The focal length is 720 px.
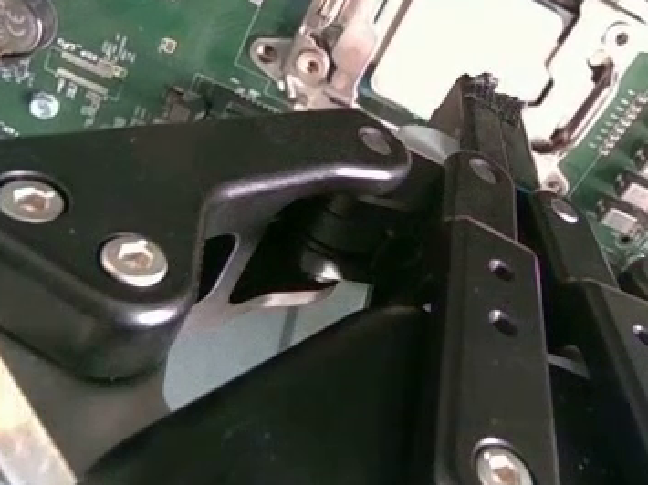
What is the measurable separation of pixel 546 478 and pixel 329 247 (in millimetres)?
53

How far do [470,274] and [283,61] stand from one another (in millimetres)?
128

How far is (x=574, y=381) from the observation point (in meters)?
0.089

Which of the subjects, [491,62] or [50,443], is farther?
[491,62]

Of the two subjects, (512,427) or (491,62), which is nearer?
(512,427)

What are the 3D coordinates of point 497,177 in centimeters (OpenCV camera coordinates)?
(3.0, -1.1, 12.2)

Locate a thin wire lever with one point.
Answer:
(586, 93)

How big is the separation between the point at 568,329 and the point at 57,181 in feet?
0.218

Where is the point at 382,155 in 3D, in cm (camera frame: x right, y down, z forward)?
(0.9, -1.3, 11.0)

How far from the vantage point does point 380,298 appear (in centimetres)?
11.1

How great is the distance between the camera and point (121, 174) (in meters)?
0.084

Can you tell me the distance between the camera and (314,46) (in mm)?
192

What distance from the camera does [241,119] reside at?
103 mm

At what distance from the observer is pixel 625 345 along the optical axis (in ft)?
0.284

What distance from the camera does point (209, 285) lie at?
0.099 m

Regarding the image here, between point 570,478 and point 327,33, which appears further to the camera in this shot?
point 327,33

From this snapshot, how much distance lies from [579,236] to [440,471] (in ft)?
0.214

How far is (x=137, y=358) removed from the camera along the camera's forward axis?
7.4 cm
